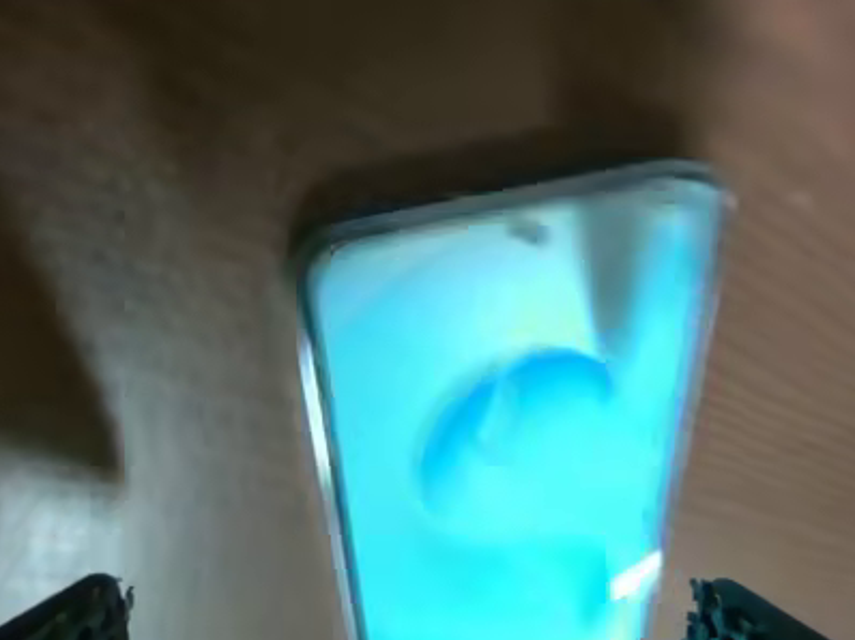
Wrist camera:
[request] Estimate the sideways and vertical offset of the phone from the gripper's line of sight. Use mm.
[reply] right by 16 millimeters; up by 35 millimeters
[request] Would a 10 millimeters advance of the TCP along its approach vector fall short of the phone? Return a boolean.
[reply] true
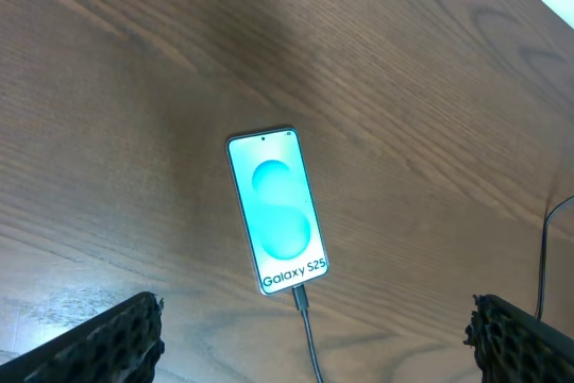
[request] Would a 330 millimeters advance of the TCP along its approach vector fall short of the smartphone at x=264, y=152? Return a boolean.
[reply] false
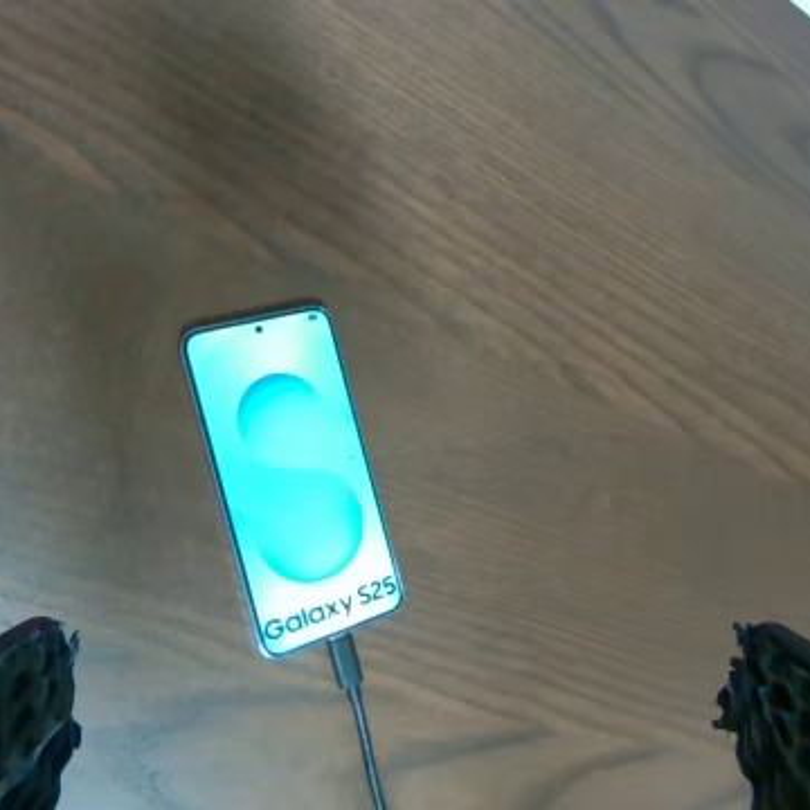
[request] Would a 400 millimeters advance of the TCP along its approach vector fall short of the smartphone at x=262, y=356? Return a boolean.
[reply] false
